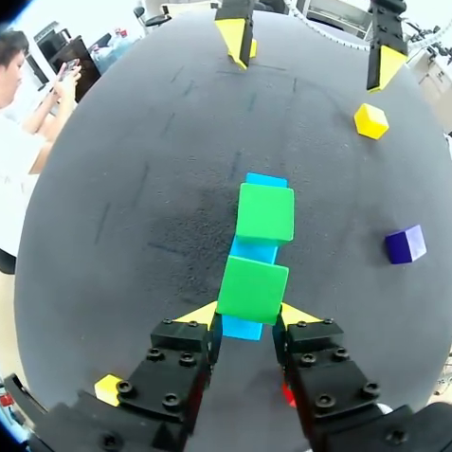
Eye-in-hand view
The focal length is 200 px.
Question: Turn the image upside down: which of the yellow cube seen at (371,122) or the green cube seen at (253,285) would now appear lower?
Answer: The yellow cube

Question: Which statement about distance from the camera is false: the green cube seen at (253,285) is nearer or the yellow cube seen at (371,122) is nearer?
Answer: The yellow cube is nearer

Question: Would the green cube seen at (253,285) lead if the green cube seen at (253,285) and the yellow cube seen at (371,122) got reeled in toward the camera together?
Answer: Yes

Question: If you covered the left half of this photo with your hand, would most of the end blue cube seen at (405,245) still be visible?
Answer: Yes

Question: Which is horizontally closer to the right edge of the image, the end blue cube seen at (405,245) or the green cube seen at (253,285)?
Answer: The end blue cube

